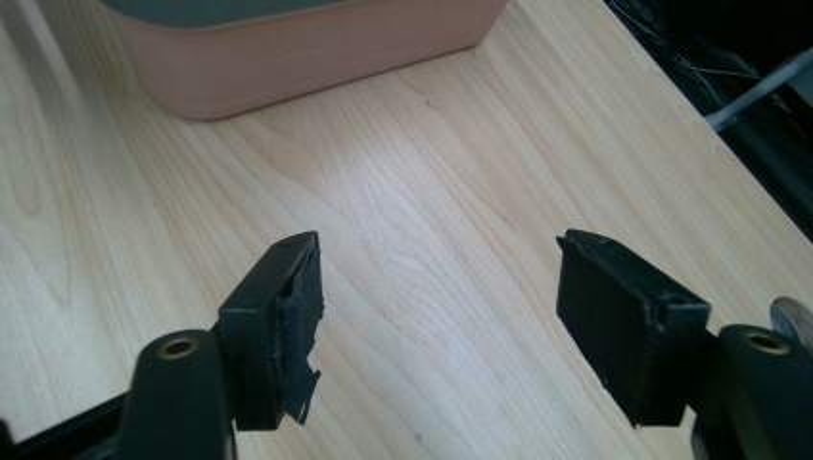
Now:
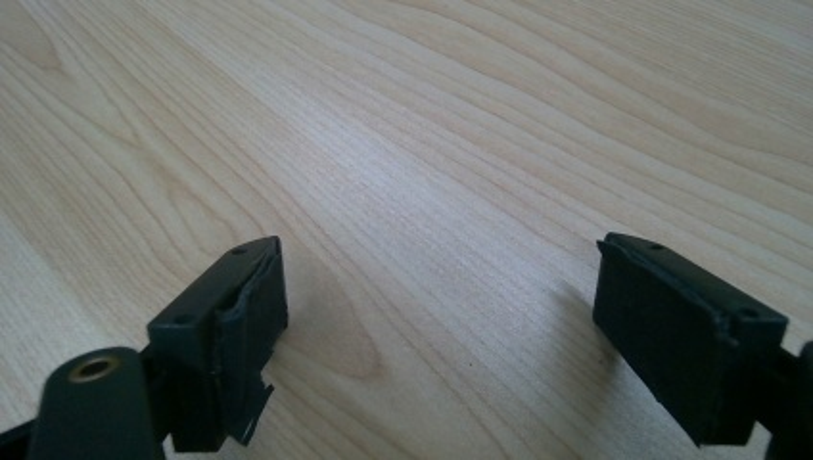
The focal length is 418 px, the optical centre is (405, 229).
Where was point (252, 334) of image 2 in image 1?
on the gripper
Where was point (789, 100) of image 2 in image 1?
out of view
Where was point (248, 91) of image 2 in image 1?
out of view
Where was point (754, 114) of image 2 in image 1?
out of view
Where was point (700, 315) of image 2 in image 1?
on the gripper
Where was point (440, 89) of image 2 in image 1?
out of view
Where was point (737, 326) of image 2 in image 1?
on the gripper
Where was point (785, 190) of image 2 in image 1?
out of view
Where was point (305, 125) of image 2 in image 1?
out of view
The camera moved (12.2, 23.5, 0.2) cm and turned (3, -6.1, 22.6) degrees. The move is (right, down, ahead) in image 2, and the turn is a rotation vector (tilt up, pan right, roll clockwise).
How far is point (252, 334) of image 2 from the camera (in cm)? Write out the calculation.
Match in image 1: it moves with the camera, so can't triangulate
Depth by eye ≈ 7.0 cm
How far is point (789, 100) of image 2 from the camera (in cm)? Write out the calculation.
Match in image 1: out of view, so can't triangulate
Depth by eye ≈ 13.8 cm
